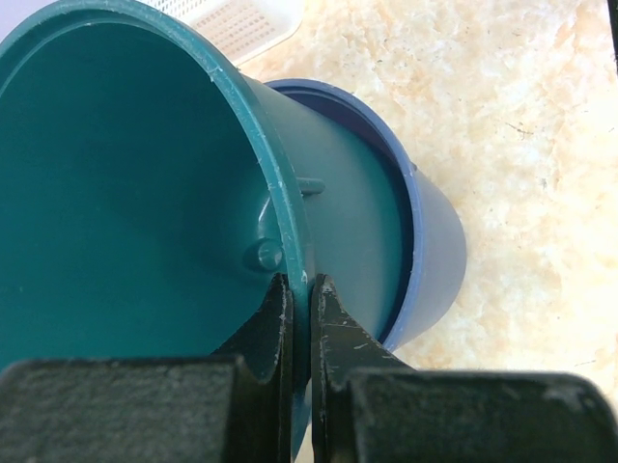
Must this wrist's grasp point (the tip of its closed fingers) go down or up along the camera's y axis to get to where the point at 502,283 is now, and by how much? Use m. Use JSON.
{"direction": "down", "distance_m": 0.039}

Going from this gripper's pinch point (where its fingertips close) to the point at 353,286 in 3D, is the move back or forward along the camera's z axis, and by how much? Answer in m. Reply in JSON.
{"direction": "forward", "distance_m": 0.044}

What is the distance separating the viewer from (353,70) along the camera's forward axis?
59.9 cm

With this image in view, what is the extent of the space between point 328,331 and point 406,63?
1.780ft

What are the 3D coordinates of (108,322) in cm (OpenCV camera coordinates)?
(-13.8, 6.3, 28.4)

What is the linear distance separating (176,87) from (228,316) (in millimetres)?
175

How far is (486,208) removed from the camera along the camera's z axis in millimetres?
489

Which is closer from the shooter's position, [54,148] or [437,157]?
[54,148]

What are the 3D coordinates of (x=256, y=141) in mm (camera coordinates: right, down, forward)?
(-16, -28, 130)

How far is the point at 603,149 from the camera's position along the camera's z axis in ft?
1.423

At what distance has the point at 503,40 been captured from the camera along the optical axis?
495 millimetres

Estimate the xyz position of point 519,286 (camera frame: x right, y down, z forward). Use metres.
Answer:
(0.233, 0.062, 0.464)

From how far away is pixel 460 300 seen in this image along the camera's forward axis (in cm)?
49.4

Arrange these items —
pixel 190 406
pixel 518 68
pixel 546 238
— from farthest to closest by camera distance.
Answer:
pixel 518 68, pixel 546 238, pixel 190 406

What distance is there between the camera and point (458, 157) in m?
0.512

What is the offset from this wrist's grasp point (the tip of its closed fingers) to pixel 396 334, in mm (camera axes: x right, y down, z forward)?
(56, 44, 110)

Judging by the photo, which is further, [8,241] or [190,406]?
[8,241]

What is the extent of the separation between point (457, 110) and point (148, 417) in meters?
0.549

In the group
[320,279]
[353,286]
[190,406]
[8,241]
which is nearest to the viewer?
[190,406]

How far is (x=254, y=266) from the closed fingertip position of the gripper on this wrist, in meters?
0.204

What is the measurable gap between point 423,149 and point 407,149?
0.072 ft

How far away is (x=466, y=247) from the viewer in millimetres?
496

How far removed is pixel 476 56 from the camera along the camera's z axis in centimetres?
51.1

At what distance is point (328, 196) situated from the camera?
0.173m

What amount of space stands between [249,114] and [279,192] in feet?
0.086

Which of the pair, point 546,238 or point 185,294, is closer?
point 185,294

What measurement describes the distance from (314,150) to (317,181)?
0.024m
